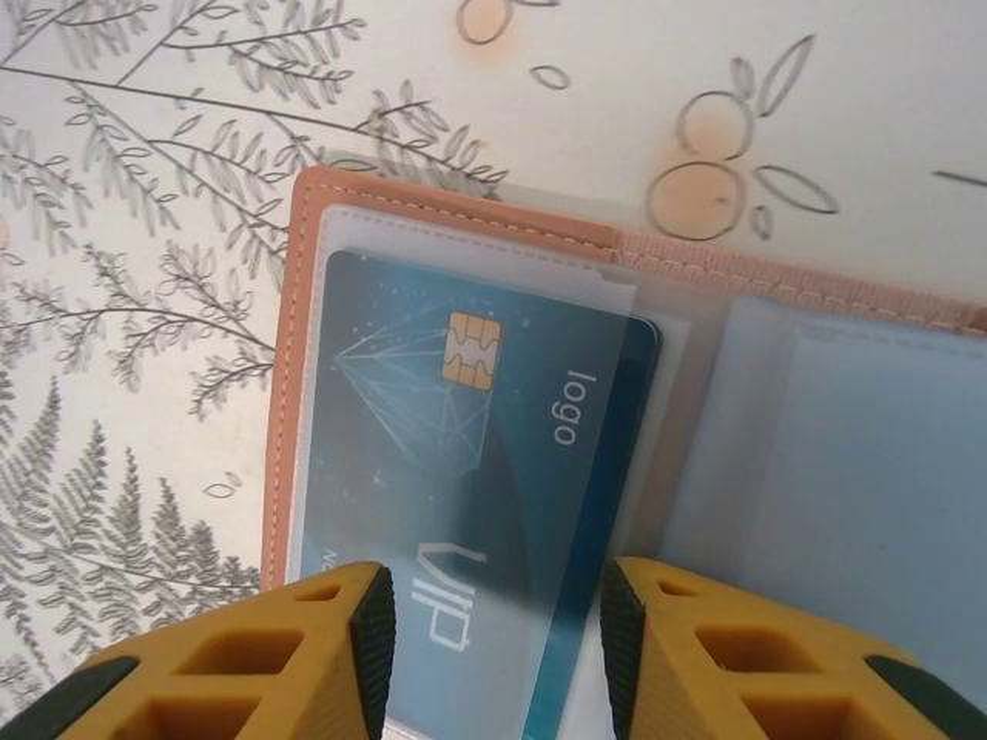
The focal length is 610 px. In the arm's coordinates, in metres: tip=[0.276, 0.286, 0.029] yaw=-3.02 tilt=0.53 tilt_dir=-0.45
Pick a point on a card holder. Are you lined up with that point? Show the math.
Card holder: at (287, 386)
Going straight down, the gripper lands at: (519, 567)
Error right in the picture ≈ -0.051 m
Error up in the picture ≈ 0.025 m
Picture right, in the arm's axes = (cos(yaw), sin(yaw)) = (cos(-3.02), sin(-3.02)) = (-0.993, -0.121)
Picture up, in the arm's axes = (-sin(yaw), cos(yaw)) = (0.121, -0.993)
Move = error right × picture right + error up × picture up = -0.051 × (-0.993, -0.121) + 0.025 × (0.121, -0.993) = (0.054, -0.019) m
Goal = tip + move = (0.276, 0.286) + (0.054, -0.019) = (0.330, 0.267) m
Distance to move = √(0.054² + (-0.019)²) = 0.057 m
Lined up (within 0.02 m)? 0.057 ≥ 0.02, so no
